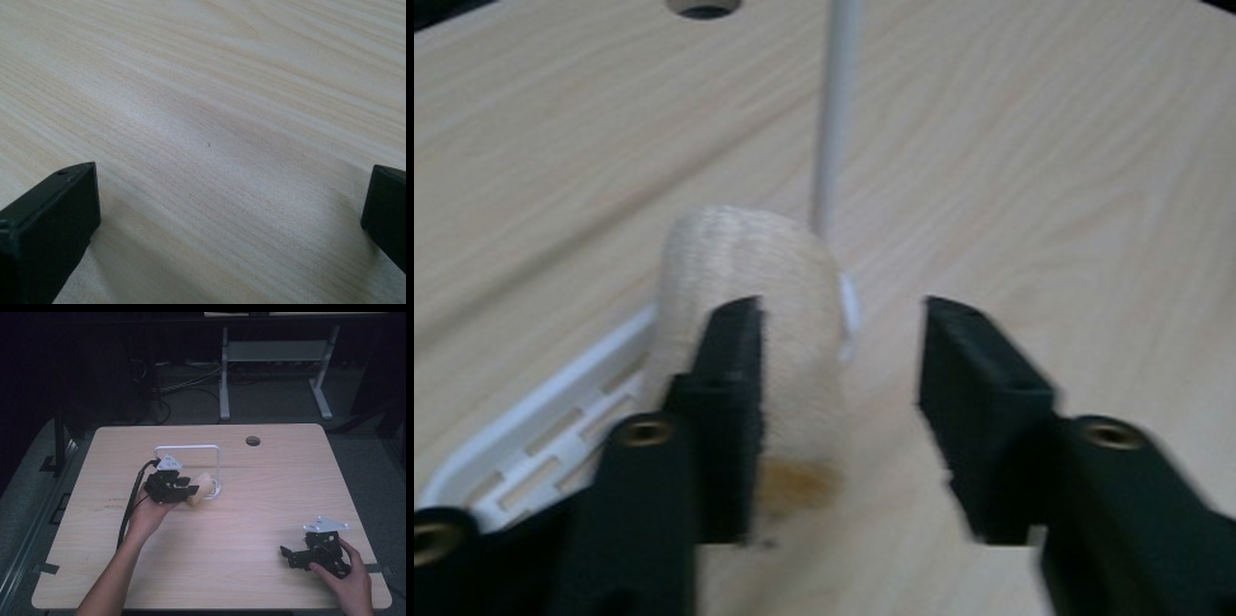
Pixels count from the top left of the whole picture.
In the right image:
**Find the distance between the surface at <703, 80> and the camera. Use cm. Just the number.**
30.1

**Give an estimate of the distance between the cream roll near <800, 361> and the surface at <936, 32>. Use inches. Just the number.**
11.1

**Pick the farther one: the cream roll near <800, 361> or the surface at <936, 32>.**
surface at <936, 32>

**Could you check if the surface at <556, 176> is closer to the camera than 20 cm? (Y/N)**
N

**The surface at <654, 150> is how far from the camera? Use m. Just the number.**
0.269

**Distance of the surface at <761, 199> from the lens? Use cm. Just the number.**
25.9

